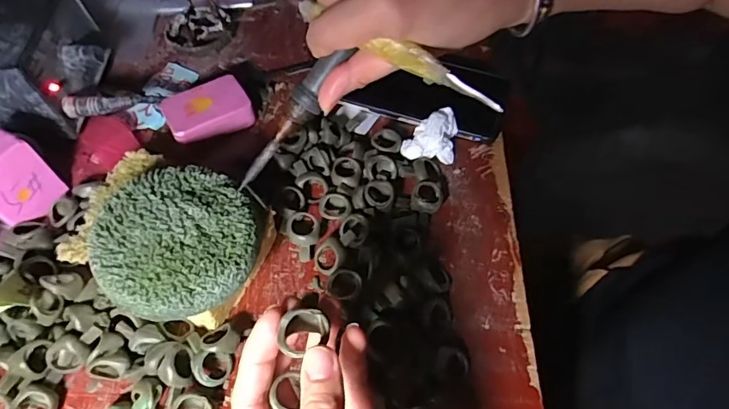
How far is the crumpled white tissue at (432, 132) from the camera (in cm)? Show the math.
Edge pixels: (400, 148), (453, 147)
True size ≈ 4.6 cm
Apparent size = sqrt((453 - 400)^2 + (148 - 147)^2) = 53 px
Focal length ≈ 490 px
Distance = focal length * true size / apparent size = 490 * 4.6 / 53 = 42.5 cm
